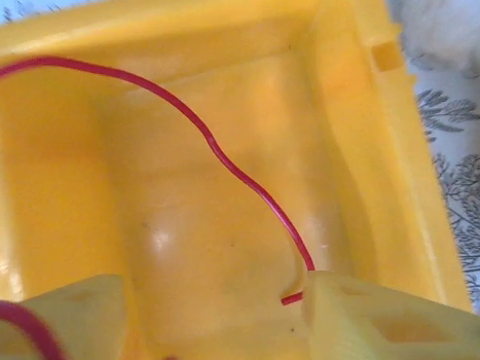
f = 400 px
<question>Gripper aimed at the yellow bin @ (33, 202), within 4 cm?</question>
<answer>No.</answer>
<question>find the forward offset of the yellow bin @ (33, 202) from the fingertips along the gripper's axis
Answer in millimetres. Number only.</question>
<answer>33</answer>
